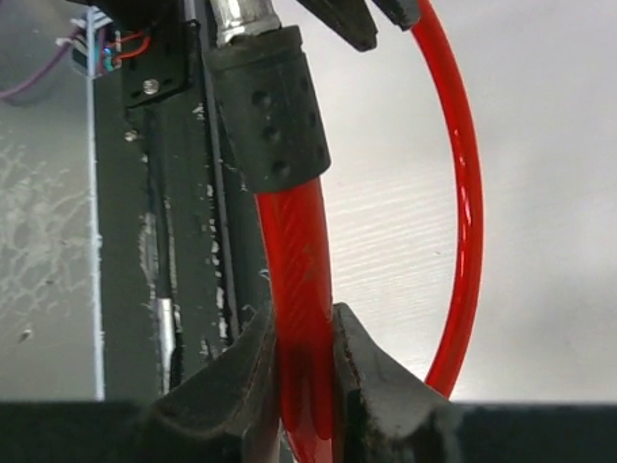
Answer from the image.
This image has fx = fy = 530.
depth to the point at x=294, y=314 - 111 mm
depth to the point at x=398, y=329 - 363 mm
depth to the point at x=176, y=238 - 453 mm
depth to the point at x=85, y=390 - 449 mm
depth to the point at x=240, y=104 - 94 mm
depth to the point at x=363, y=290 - 379 mm
